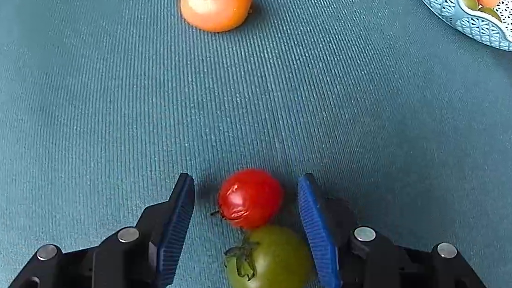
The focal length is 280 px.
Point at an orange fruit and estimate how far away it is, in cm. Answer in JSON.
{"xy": [215, 0], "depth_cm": 14.6}
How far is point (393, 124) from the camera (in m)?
0.152
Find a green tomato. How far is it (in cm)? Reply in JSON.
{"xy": [271, 267], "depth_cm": 9.3}
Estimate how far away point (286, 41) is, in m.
0.170
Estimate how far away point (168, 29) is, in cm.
16.8
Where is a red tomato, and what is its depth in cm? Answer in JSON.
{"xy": [251, 195], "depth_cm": 11.2}
